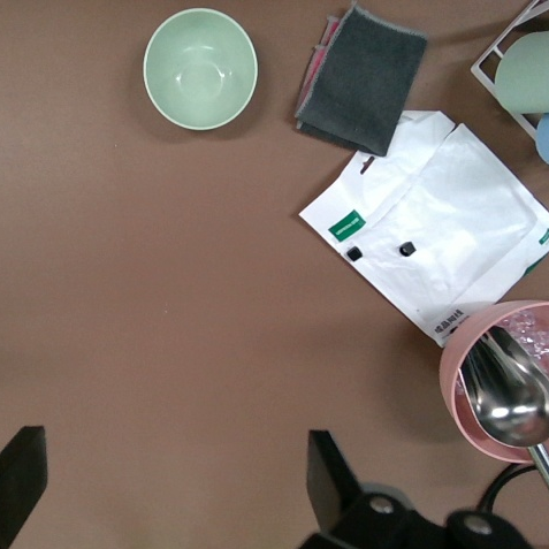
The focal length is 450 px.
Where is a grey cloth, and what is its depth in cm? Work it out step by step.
Position in the image: (351, 108)
Endpoints: (321, 66), (405, 97)
Size in the image = sqrt((405 - 321)^2 + (97 - 66)^2) = 90 px
Real size: about 10.6 cm
Distance from the camera = focal length * real size / size in the image = 450 * 10.6 / 90 = 53.0 cm
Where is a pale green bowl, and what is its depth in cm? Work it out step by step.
Position in the image: (200, 66)
Endpoints: (144, 69), (257, 69)
Size in the image = 257 - 144 = 113 px
Real size: about 12.1 cm
Distance from the camera = focal length * real size / size in the image = 450 * 12.1 / 113 = 48.2 cm
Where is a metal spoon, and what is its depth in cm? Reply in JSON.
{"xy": [515, 399], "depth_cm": 53.5}
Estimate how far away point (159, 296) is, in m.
0.57
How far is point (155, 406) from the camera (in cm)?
60.7
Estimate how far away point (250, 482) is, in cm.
63.4
